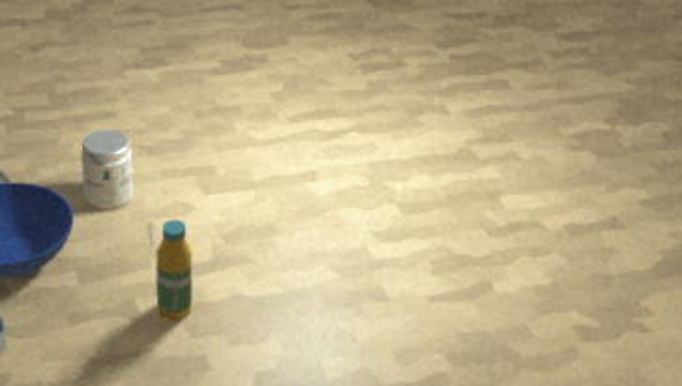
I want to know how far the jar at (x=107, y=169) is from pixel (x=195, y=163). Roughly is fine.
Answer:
approximately 0.2 m
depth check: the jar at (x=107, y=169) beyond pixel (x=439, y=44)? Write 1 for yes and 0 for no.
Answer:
0
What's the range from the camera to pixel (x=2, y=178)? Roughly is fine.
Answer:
approximately 1.3 m
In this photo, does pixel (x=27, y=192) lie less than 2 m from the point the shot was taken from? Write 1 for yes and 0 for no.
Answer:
1
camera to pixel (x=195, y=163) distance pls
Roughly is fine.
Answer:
approximately 1.5 m
